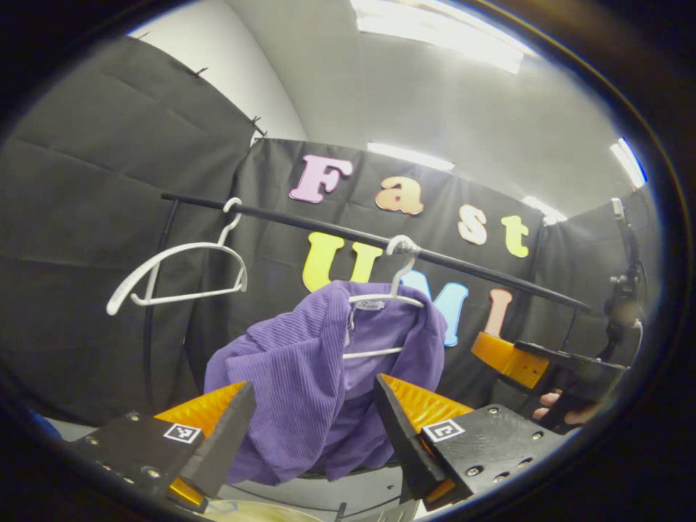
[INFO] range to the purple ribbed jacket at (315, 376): 21.2 centimetres
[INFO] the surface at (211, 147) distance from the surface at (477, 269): 118.1 centimetres
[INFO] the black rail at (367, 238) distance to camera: 32.6 centimetres
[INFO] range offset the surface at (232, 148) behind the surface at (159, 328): 25.4 centimetres
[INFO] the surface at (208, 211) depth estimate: 91.8 centimetres
